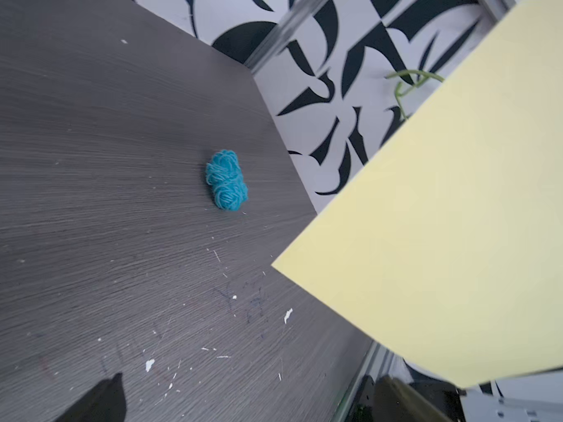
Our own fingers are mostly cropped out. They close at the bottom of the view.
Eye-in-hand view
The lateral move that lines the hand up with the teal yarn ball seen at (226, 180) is 2.5 centimeters to the left.
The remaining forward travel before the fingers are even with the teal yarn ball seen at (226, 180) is 33.8 centimeters.
